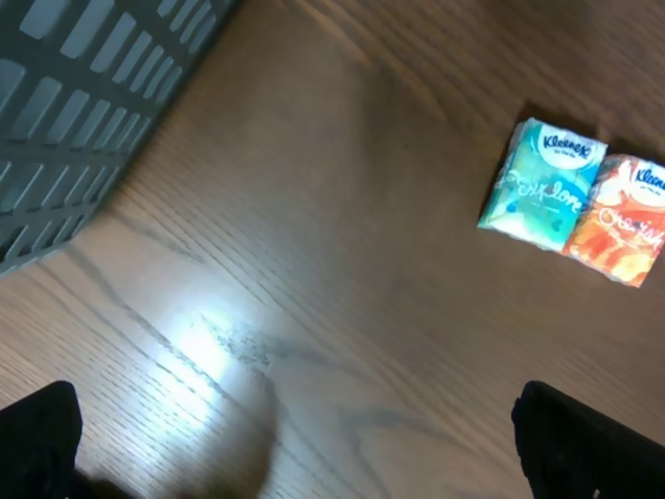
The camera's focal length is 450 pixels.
<question>Work out how far the point at (x=301, y=139) is from the camera's viewpoint. Answer in centimeters.</question>
<answer>Approximately 31.8 centimeters</answer>
<question>What distance is the point at (x=484, y=268) from the camera at (centimeters)?</question>
<answer>Approximately 33.1 centimeters</answer>
<question>How far do you reckon the point at (x=545, y=473) is from the point at (x=449, y=384) (centimeters)?</question>
<answer>Approximately 26.0 centimeters</answer>
<question>From the camera's point of view, is the point at (x=449, y=384) or the point at (x=545, y=473) farther away?</question>
<answer>The point at (x=449, y=384)</answer>
